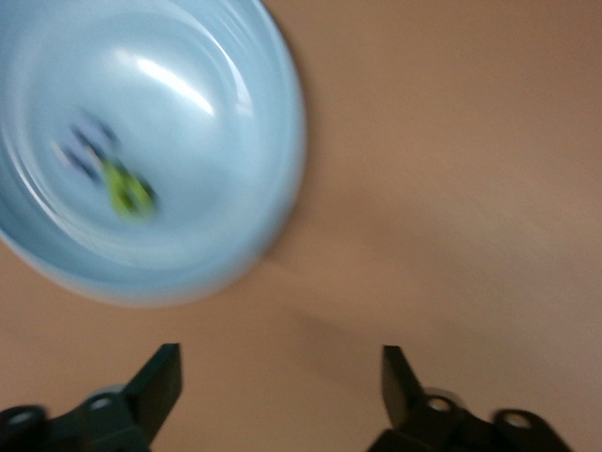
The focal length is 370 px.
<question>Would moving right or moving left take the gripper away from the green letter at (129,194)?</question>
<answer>right</answer>
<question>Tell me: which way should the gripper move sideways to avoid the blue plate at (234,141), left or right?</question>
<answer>right</answer>
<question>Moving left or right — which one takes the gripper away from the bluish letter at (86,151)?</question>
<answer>right</answer>
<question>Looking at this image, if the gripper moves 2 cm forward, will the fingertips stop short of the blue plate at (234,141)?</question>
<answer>yes</answer>
